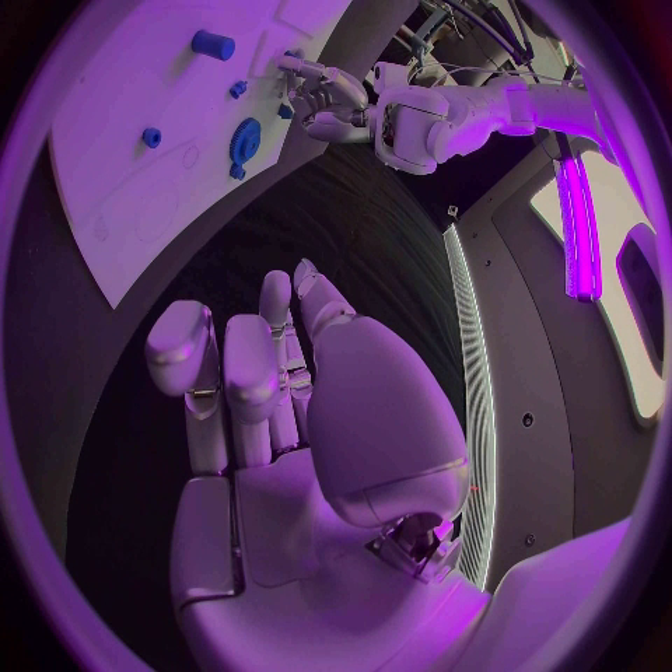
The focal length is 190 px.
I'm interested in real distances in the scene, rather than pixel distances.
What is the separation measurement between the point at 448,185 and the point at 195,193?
3364 millimetres

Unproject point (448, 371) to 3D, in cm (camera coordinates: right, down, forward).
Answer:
(81.6, 19.9, 115.1)

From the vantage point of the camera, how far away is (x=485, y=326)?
1.327 m

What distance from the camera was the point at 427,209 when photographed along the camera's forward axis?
2.421 metres

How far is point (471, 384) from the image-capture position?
120.3 cm

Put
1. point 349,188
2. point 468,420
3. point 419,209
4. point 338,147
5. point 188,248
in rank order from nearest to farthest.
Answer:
1. point 188,248
2. point 468,420
3. point 349,188
4. point 338,147
5. point 419,209

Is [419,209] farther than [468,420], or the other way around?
[419,209]

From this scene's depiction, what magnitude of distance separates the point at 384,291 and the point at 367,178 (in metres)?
1.239

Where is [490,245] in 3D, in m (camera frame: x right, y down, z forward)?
(1.863, -0.847, 1.635)

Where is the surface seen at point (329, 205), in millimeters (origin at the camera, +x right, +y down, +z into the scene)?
(-11, -669, 1090)

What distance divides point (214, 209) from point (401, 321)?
38.78 inches

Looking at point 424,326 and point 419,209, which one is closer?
point 424,326

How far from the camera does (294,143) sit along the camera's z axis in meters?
0.370

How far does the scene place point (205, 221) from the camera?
25.2 cm

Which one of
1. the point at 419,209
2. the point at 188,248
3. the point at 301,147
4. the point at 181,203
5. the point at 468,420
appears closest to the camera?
the point at 181,203

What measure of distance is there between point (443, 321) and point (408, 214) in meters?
1.122

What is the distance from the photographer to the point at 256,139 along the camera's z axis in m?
0.207

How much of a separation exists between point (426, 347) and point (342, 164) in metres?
1.475

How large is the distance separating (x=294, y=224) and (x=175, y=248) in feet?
2.417

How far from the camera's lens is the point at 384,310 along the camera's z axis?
3.227 feet

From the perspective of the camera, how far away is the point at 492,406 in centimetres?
99.3

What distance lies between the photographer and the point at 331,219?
1038 millimetres

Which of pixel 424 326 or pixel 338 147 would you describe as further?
pixel 338 147
